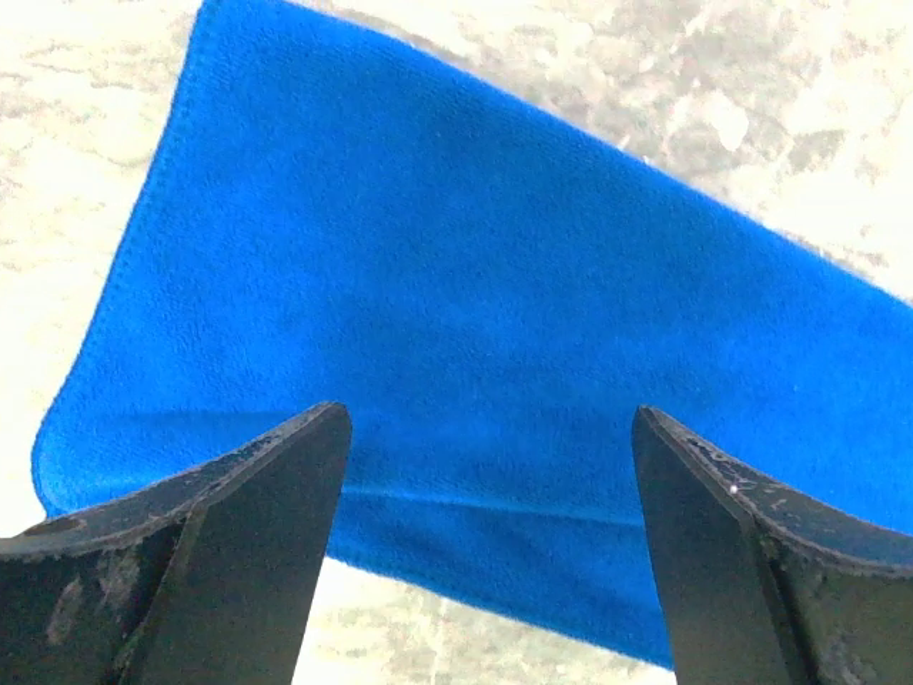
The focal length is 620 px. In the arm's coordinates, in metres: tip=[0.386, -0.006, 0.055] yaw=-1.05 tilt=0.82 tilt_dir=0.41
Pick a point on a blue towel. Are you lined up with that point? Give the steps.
Blue towel: at (403, 256)
Where the gripper would land if lowered vertically: (476, 391)
Gap right in the picture ≈ -0.022 m
Gap up in the picture ≈ 0.042 m
Picture right, in the arm's axes = (cos(yaw), sin(yaw)) = (cos(-1.05), sin(-1.05)) = (0.498, -0.867)
Picture up, in the arm's axes = (-sin(yaw), cos(yaw)) = (0.867, 0.498)
Move = gap right × picture right + gap up × picture up = -0.022 × (0.498, -0.867) + 0.042 × (0.867, 0.498) = (0.025, 0.040) m
Target = tip + move = (0.386, -0.006) + (0.025, 0.040) = (0.411, 0.034) m
Distance to move = √(0.025² + 0.040²) = 0.047 m
Lined up (within 0.02 m)? 0.047 ≥ 0.02, so no
